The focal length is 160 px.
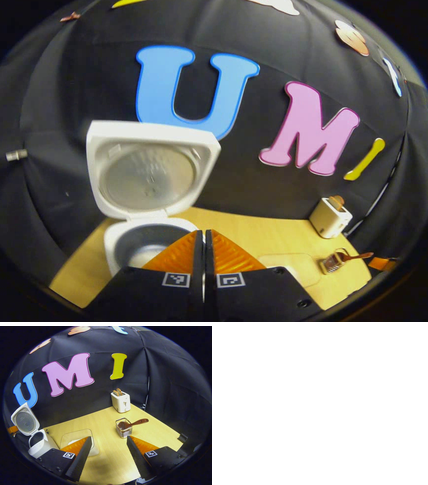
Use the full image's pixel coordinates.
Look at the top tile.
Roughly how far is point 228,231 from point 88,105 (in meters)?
0.747

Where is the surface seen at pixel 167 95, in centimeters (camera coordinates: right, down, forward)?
(-12.3, -20.4, 38.4)

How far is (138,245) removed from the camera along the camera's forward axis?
320mm

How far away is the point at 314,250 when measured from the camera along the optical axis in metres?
0.501

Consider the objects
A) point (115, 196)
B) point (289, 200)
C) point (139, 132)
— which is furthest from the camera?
point (289, 200)

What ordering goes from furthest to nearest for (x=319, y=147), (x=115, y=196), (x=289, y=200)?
(x=289, y=200) > (x=319, y=147) > (x=115, y=196)

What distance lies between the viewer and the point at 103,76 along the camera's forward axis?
0.334 metres

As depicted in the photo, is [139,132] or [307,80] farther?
[307,80]

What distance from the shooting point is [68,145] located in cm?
42.8

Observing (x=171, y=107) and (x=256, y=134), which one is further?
(x=256, y=134)

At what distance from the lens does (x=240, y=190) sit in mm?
591

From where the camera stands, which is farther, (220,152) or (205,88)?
(220,152)

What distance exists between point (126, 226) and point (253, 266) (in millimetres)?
326

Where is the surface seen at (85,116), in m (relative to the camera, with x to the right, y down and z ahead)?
(-0.443, -0.177, 0.396)

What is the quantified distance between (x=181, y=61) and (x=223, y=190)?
50.7cm

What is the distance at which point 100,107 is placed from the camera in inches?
15.22

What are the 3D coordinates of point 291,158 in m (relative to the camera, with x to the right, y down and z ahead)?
(0.263, -0.011, 0.496)

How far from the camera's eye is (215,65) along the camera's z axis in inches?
13.60

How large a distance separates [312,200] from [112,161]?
79.1 cm

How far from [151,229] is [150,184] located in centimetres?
14.1

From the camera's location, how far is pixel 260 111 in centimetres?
41.6

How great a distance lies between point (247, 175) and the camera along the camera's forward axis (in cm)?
54.5
